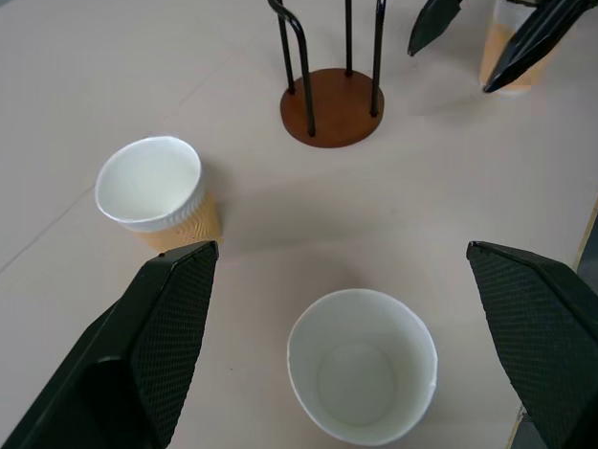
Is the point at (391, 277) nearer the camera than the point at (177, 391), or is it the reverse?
It looks like the point at (177, 391) is nearer.
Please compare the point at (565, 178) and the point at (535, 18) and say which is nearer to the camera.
Closer: the point at (535, 18)
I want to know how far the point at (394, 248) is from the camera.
The point at (394, 248) sits about 30.3 centimetres away.
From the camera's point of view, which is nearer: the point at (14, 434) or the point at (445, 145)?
The nearer one is the point at (14, 434).
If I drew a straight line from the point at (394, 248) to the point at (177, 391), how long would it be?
They're about 25.1 centimetres apart.
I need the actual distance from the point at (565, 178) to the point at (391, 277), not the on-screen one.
17.6 centimetres
